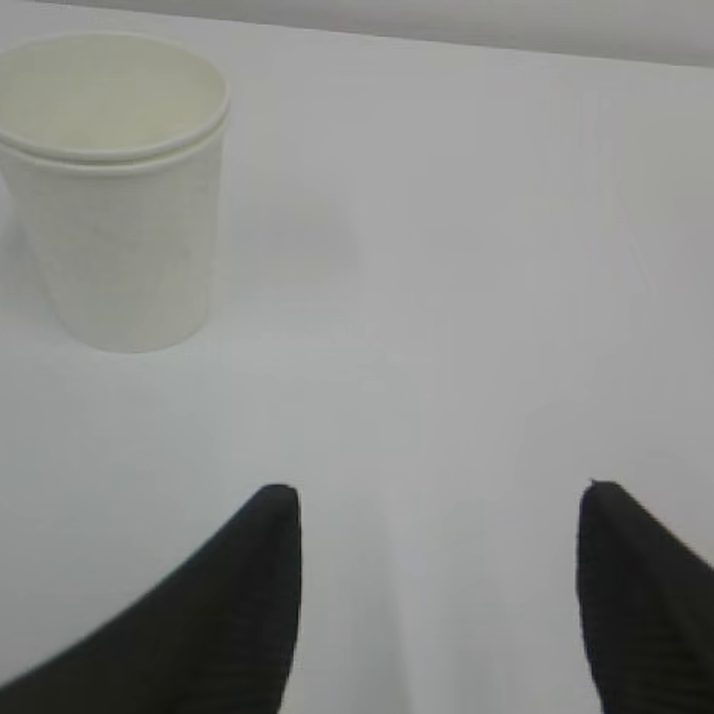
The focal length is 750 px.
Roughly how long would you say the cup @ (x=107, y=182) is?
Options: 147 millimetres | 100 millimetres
100 millimetres
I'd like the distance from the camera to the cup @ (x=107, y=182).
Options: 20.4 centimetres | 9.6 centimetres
20.4 centimetres
